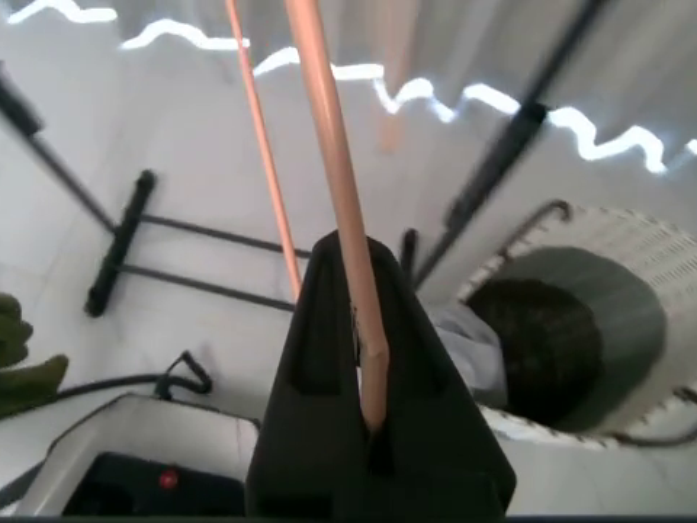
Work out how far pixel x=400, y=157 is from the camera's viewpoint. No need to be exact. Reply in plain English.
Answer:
The depth of pixel x=400, y=157 is 1.3 metres.
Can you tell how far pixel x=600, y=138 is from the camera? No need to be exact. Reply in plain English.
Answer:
From the lens, pixel x=600, y=138 is about 1.4 metres away.
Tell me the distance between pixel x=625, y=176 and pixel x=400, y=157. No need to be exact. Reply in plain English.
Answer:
The straight-line distance between pixel x=625, y=176 and pixel x=400, y=157 is 0.6 metres.
